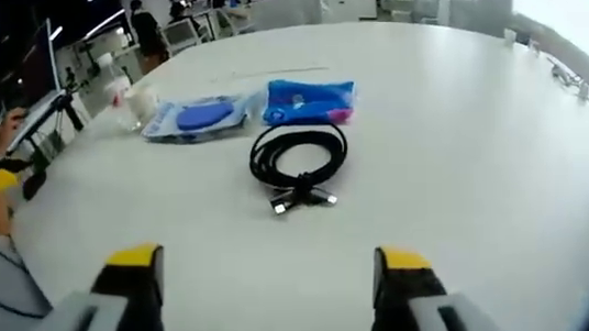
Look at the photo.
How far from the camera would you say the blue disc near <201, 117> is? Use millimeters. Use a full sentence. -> The distance from the camera to the blue disc near <201, 117> is 376 mm.
